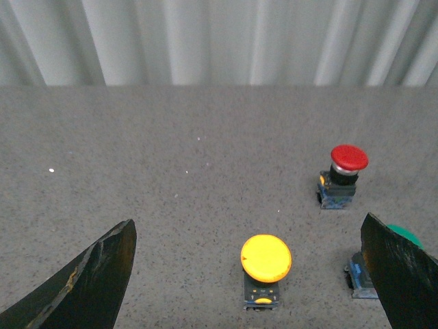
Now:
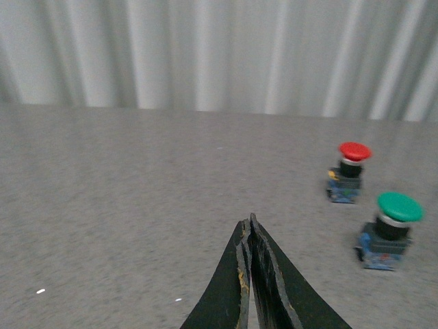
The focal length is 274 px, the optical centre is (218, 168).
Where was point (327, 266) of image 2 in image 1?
[314, 298]
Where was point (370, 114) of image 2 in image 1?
[368, 80]
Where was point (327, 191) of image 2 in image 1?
[317, 194]
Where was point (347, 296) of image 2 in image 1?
out of view
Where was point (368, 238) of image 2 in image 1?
[358, 271]
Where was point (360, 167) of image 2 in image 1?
[353, 176]
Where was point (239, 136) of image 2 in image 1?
[221, 119]
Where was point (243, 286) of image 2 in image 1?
on the gripper
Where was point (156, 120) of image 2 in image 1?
[127, 102]
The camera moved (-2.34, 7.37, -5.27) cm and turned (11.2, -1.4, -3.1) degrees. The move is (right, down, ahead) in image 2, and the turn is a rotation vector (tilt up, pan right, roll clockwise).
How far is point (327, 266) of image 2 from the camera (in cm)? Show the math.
Match in image 1: (314, 298)
Lens distortion: small
Without the rotation = (314, 298) rotated by (-11.2, 1.4, 3.1) degrees = (325, 379)
Parallax in y = 379 - 266 = 113 px
Pixels from centre = 379 - 168 = 211 px
Depth = (focal length * move down - pixels from centre * move ahead) / parallax = (274 * 7.37 - 211 * (-5.27)) / 113 = (2019.38 - (-1111.97)) / 113 = 3131.35 / 113 = 27.7 cm
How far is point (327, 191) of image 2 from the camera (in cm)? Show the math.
Match in image 1: (317, 194)
Lens distortion: small
Without the rotation = (317, 194) rotated by (-11.2, 1.4, 3.1) degrees = (326, 256)
Parallax in y = 256 - 191 = 65 px
Pixels from centre = 256 - 168 = 88 px
Depth = (focal length * move down - pixels from centre * move ahead) / parallax = (274 * 7.37 - 88 * (-5.27)) / 65 = (2019.38 - (-463.76)) / 65 = 2483.14 / 65 = 38.2 cm
